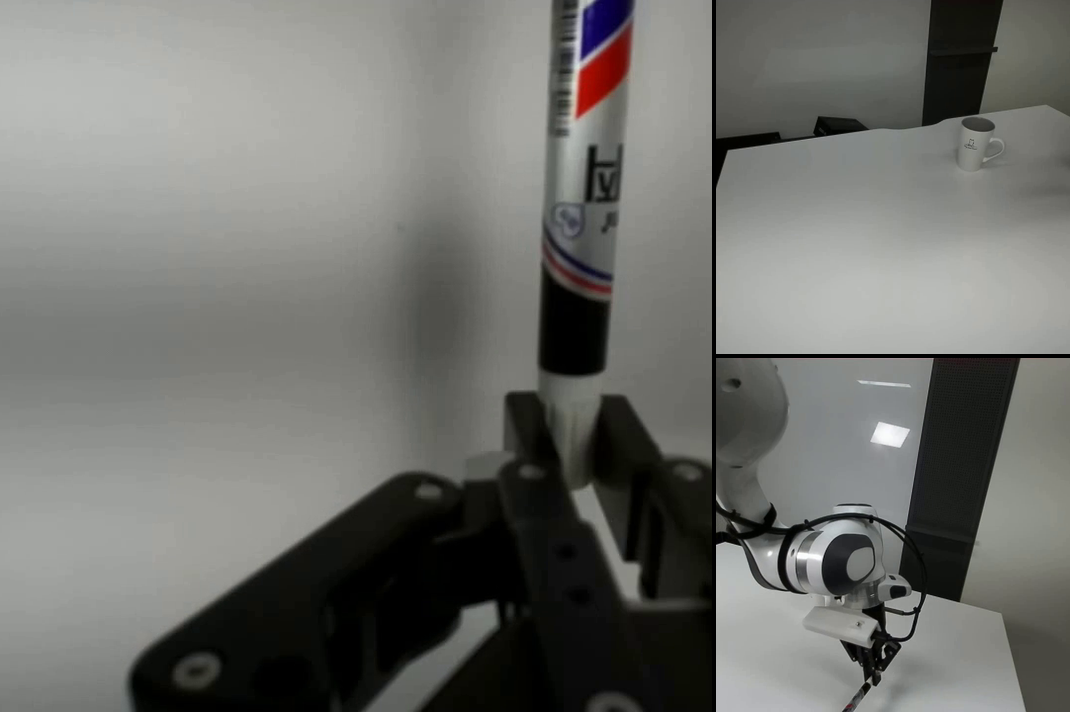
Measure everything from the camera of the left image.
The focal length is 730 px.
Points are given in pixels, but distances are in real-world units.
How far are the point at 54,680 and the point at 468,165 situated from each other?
0.958 feet

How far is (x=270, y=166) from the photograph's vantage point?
216mm

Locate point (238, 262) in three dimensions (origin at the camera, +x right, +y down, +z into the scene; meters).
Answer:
(-0.036, -0.029, 0.231)

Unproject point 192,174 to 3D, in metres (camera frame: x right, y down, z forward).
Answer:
(-0.048, -0.055, 0.225)

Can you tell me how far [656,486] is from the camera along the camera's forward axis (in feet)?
0.398

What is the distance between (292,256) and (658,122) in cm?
11.1

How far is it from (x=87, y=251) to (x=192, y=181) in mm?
47

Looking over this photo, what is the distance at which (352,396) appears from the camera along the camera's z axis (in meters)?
0.235

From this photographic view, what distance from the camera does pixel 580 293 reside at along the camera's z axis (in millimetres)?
141

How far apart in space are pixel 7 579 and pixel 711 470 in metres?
0.296

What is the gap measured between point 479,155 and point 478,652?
0.463ft

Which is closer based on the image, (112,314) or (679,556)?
(679,556)

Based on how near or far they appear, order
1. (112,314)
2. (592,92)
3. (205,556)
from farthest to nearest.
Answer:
(205,556) > (112,314) > (592,92)

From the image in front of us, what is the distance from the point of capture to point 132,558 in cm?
29.4

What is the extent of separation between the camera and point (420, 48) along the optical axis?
0.190 metres

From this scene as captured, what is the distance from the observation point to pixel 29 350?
0.890 ft

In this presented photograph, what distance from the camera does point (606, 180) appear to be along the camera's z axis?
13.2cm

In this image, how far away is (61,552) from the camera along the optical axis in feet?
1.001

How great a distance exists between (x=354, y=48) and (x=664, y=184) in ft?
0.295

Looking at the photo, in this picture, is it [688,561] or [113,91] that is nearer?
[688,561]

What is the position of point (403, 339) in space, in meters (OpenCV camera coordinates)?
(0.015, -0.005, 0.222)

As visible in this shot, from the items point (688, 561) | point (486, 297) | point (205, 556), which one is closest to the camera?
point (688, 561)

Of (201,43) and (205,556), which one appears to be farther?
(205,556)
